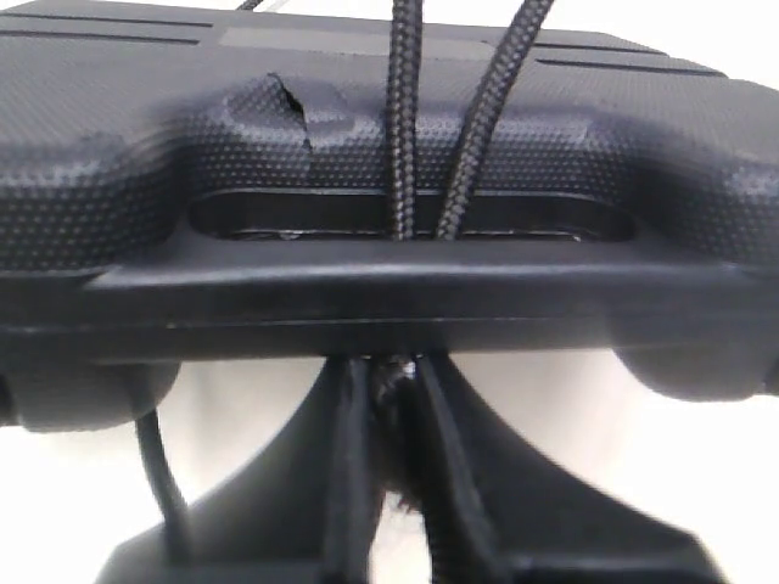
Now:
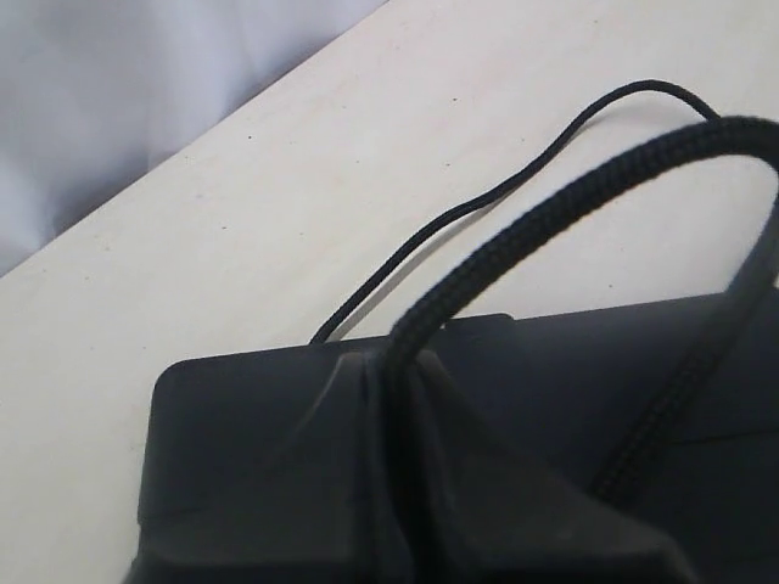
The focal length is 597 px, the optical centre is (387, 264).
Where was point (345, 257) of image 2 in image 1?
out of view
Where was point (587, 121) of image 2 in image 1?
out of view
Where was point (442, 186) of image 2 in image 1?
out of view
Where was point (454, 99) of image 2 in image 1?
out of view
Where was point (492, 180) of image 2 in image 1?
out of view
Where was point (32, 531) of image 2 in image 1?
out of view
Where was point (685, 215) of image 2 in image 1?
out of view
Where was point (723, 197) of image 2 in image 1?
out of view
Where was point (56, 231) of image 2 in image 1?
out of view
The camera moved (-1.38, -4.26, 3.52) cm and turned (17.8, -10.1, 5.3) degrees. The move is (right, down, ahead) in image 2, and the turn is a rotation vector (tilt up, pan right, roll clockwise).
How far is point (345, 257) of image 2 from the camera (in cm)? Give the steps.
Same point in image 1: out of view, so can't triangulate
Depth by eye ~ 35.3 cm
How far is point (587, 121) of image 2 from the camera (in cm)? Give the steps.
Same point in image 1: out of view, so can't triangulate
Depth by eye ~ 41.4 cm
